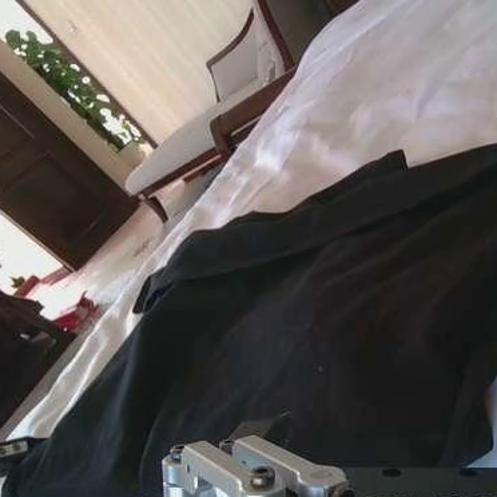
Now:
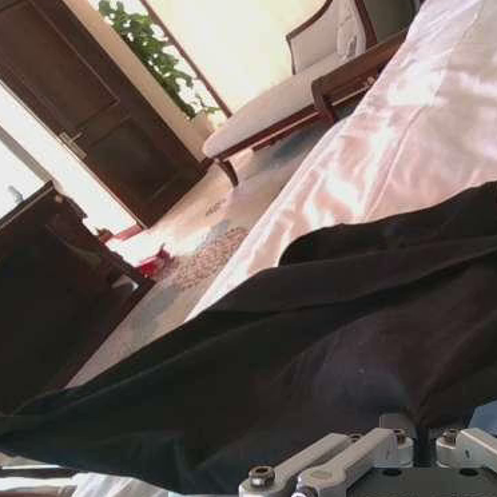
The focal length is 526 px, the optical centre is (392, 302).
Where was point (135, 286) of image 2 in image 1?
[53, 342]
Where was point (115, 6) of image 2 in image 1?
[26, 36]
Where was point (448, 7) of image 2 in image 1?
[337, 38]
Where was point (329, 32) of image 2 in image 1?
[249, 58]
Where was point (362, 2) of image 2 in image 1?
[276, 26]
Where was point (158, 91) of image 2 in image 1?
[79, 124]
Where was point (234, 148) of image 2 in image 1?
[160, 182]
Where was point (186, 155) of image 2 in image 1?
[114, 190]
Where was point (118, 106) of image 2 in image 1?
[33, 143]
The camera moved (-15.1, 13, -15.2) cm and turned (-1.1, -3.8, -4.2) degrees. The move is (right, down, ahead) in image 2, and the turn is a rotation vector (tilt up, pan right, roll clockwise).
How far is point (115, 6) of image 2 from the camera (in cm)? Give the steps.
In image 1: (26, 36)
Lens distortion: too large to triangulate
Estimated depth ≈ 448.1 cm
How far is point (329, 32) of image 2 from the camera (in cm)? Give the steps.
In image 1: (249, 58)
Lens distortion: small
Without the rotation = (249, 58) rotated by (1.1, 3.8, 4.2) degrees = (303, 41)
Parallax in x = 303 − 329 = -26 px
Pixels from centre = 303 − 392 = -89 px
Depth = (focal length × move right − pixels from centre × move ahead) ÷ parallax = (526 × (-15.1) − (-89) × (-15.2)) ÷ (-26) = (-7942.6 − 1352.8) ÷ (-26) = -9295.4 ÷ (-26) = 357.5 cm
